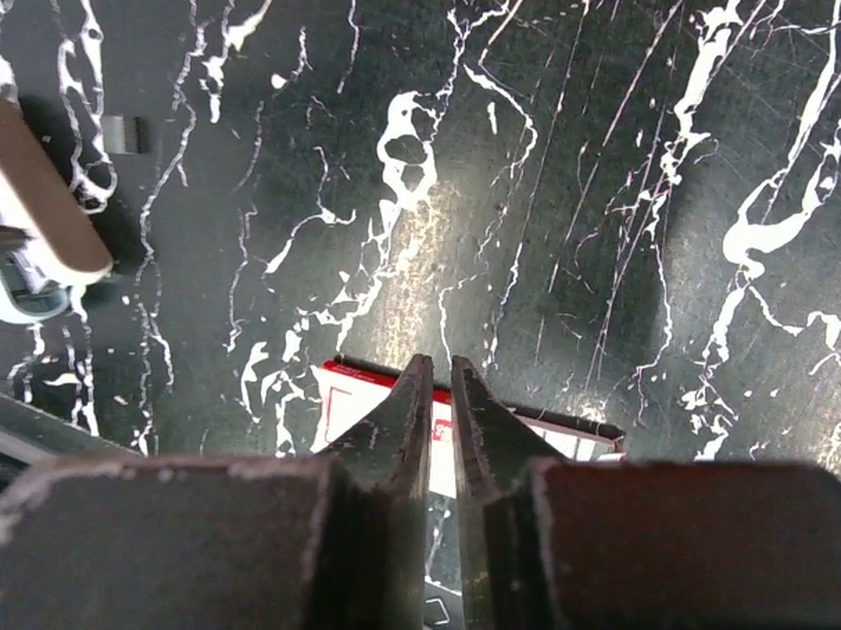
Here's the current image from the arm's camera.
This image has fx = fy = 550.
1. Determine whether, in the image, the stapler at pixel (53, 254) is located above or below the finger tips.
In the image, the stapler at pixel (53, 254) is above the finger tips.
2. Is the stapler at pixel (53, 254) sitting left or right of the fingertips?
left
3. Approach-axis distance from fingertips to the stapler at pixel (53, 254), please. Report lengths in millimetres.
Around 88 mm to go.
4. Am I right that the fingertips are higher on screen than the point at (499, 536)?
Yes.
